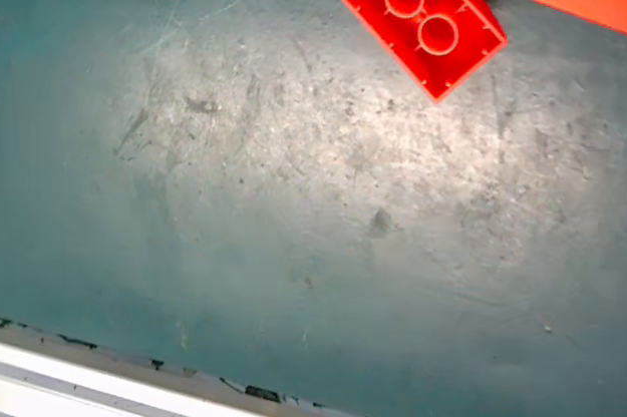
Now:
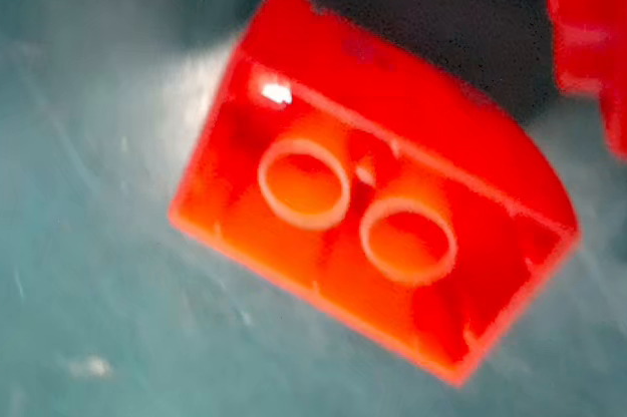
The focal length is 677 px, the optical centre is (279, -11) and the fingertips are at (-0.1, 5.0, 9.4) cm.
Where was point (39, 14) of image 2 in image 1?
out of view
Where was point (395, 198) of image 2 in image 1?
[439, 14]
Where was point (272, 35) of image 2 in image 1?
out of view
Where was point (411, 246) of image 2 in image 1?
[437, 37]
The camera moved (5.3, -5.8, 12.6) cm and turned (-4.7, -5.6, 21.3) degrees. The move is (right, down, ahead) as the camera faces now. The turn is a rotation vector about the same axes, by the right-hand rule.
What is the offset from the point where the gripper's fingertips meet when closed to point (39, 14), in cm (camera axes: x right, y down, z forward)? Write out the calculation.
Same point in image 1: out of view, so can't triangulate
Depth by eye ≈ 12.3 cm
Right of the camera = (x − centre x) × depth / focal length = (39 − 279) × 12.3 / 677 = -4.4 cm
Down from the camera = (y − centre y) × depth / focal length = (14 − (-11)) × 12.3 / 677 = 0.5 cm
From the fingertips = (right, down, depth) − fingertips = (-4.4, 0.5, 12.3) − (-0.1, 5.0, 9.4) = (-4.3, -4.5, 2.9) cm
Between the fingers? no
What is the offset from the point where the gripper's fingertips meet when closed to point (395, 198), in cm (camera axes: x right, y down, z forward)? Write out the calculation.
Same point in image 1: (439, 14)
Lens distortion: small
Without the rotation = (439, 14) rotated by (4.7, 5.6, -21.3) degrees = (498, -115)
Parallax in y = -115 − 198 = -313 px
Pixels from centre = -115 − (-11) = -104 px
Depth = (focal length × move down − pixels from centre × move ahead) / parallax = (677 × (-5.8) − (-104) × 12.6) / (-313) = (-3926.6 − (-1310.4)) / (-313) = -2616.2 / (-313) = 8.4 cm
Right of the camera ≈ 1.4 cm
Down from the camera ≈ 2.4 cm
From the fingertips = (right, down, depth) − fingertips = (1.4, 2.4, 8.4) − (-0.1, 5.0, 9.4) = (1.5, -2.6, -1.0) cm
Between the fingers? no
